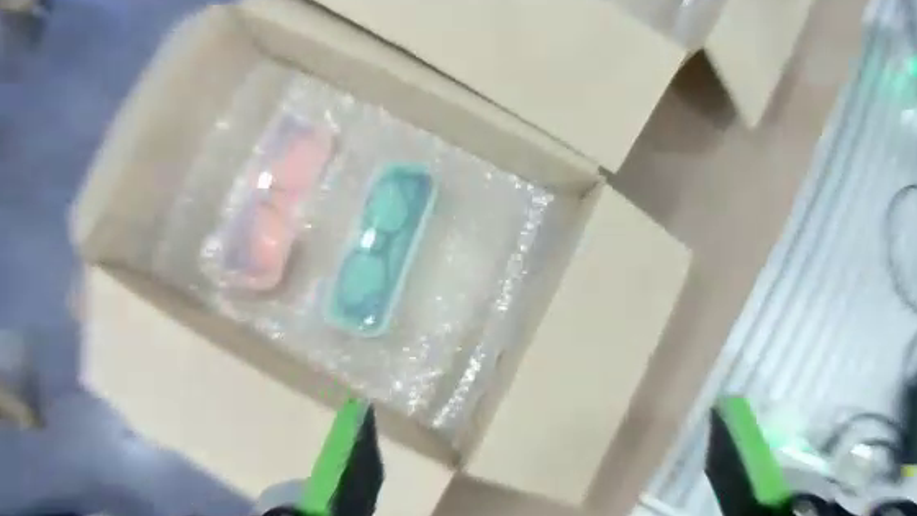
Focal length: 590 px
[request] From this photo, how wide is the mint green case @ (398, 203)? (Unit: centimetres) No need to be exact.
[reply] about 6 cm
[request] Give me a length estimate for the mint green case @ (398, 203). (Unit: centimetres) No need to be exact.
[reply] about 16 cm
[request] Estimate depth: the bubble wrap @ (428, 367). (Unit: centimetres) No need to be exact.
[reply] about 52 cm
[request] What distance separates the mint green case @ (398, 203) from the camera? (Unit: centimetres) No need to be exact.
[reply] about 52 cm
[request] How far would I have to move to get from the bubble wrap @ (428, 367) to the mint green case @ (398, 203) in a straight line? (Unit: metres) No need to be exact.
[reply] about 0.15 m
